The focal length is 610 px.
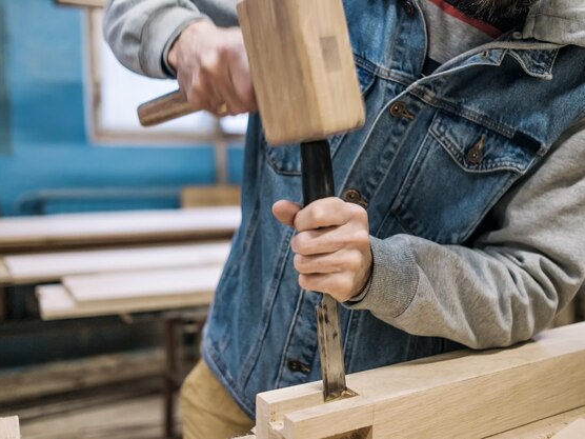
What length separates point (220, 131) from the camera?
12.7ft

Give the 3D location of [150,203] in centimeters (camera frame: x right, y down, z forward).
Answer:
(-86, -10, 370)

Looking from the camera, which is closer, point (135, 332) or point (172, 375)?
point (172, 375)

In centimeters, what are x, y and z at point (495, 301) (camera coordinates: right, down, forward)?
(24, 10, 73)

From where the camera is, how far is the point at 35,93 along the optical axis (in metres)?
3.36

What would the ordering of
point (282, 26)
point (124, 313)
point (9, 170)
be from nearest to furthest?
1. point (282, 26)
2. point (124, 313)
3. point (9, 170)

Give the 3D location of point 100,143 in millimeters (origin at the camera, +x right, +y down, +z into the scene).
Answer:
(-1110, -438, 3529)

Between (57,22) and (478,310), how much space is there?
3284mm

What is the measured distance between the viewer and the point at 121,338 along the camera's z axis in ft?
11.7

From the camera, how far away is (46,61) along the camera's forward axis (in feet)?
11.1

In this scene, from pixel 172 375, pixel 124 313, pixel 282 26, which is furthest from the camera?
pixel 172 375

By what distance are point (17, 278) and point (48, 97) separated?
1488 mm

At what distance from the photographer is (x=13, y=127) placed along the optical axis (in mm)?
3307

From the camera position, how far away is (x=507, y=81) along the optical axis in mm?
781

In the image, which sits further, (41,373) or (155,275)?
(41,373)

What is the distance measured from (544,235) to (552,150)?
11cm

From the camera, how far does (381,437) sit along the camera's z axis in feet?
2.06

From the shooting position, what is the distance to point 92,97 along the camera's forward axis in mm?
3482

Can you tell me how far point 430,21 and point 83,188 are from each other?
120 inches

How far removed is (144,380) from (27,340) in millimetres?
754

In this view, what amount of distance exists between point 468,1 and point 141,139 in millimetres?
3117

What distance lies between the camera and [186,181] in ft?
12.5

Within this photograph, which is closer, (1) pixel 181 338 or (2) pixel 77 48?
(1) pixel 181 338
